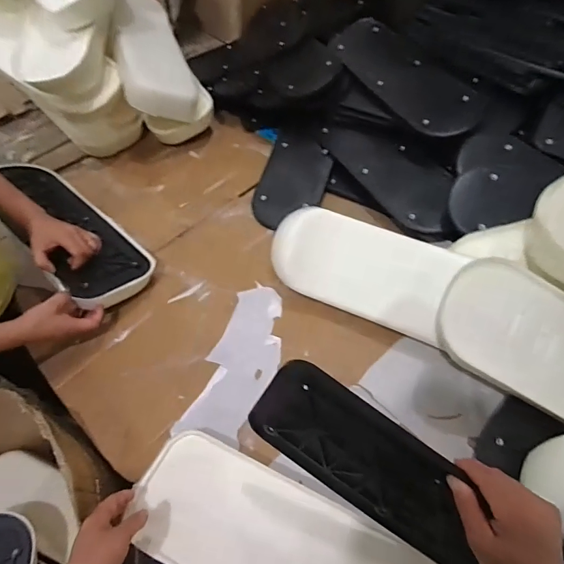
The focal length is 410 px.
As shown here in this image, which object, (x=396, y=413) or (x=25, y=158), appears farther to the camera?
(x=25, y=158)

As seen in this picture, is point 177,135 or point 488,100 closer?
point 488,100

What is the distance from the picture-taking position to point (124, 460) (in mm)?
632

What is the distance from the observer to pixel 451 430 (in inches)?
24.73

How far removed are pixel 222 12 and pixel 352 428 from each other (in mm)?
1253

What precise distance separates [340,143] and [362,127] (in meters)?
0.11

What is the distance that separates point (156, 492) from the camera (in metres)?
0.56

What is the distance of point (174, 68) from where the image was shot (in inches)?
39.23

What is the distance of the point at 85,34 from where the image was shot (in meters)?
0.92

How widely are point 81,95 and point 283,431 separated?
85.5 centimetres

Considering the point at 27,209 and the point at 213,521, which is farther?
the point at 27,209

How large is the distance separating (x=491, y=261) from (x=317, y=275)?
28.4 cm

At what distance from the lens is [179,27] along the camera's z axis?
4.410 ft

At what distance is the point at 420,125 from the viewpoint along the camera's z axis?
2.809 ft

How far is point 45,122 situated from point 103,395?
30.18 inches

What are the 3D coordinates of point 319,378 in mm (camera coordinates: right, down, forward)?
(37, 97, 401)

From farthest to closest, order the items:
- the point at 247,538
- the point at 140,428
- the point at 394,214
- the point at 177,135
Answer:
1. the point at 177,135
2. the point at 394,214
3. the point at 140,428
4. the point at 247,538

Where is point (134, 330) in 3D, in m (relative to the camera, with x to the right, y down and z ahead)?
(-0.275, 0.094, 0.779)

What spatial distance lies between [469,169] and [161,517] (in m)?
0.78

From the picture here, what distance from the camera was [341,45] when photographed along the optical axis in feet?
3.31

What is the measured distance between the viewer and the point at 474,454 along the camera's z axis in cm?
59.3

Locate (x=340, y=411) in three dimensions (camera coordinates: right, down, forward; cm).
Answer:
(5.9, 13.2, 40.4)

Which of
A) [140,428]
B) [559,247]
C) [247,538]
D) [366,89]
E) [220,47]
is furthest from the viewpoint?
[220,47]
